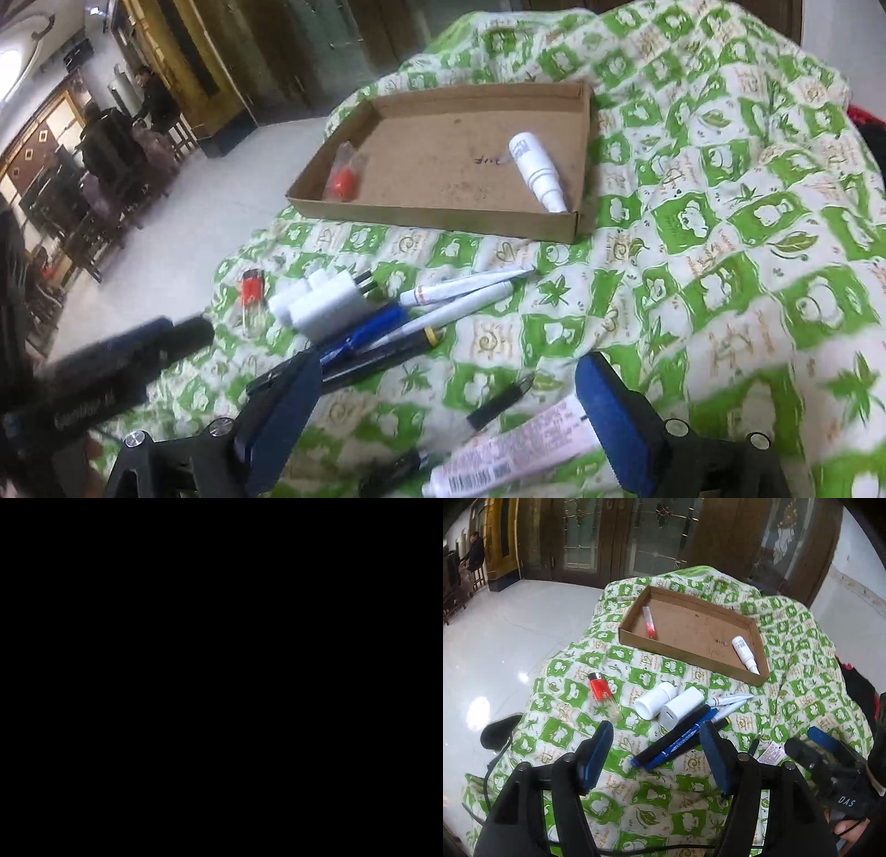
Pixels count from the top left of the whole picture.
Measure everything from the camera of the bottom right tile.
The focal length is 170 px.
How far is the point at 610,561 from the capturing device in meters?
1.165

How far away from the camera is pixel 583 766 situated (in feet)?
0.215

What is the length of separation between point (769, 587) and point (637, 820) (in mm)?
1373

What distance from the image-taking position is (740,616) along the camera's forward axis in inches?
15.57

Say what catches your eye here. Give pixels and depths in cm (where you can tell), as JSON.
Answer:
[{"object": "white charger block", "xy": [681, 708], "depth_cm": 20.9}, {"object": "red lighter", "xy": [604, 695], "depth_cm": 22.4}, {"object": "white pill bottle", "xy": [654, 701], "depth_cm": 21.6}, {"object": "red-tipped tube", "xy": [649, 622], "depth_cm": 31.4}, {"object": "cloth", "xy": [664, 802], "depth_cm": 15.4}, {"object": "white tiled floor", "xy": [498, 636]}]

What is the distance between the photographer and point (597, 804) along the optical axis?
0.138 meters

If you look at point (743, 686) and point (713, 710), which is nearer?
point (713, 710)

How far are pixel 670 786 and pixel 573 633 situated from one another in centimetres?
105.0

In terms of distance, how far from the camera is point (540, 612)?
1075 millimetres

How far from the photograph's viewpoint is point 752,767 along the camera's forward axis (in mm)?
63

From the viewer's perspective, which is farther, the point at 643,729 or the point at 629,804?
the point at 643,729

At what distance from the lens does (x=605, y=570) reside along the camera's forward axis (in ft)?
4.082

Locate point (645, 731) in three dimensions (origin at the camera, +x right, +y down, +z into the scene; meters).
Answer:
(-0.015, 0.067, 0.216)

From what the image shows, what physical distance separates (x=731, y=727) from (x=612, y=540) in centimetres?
151.2

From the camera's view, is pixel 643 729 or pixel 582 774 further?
pixel 643 729

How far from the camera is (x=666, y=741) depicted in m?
0.202

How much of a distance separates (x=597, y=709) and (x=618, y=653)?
0.113 m

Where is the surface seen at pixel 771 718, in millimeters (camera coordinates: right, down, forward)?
(218, 75, 264)
